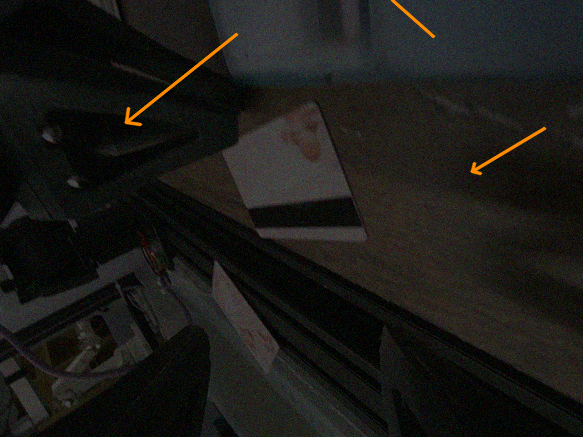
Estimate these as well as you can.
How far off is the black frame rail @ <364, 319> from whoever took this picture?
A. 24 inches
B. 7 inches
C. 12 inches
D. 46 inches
B.

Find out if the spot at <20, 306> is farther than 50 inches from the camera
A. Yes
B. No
B.

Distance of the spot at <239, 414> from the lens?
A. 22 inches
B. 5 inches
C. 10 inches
A.

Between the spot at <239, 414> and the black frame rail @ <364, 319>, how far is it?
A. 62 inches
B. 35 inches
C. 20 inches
C.

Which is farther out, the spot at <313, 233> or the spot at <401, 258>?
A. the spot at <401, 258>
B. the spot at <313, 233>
B.

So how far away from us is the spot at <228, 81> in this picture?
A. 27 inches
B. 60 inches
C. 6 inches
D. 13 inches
C.

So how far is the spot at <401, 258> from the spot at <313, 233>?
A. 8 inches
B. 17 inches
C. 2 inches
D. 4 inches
C.

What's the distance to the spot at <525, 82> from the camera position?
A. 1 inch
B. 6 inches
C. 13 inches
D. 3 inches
D.

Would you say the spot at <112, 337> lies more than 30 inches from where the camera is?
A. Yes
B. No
A.

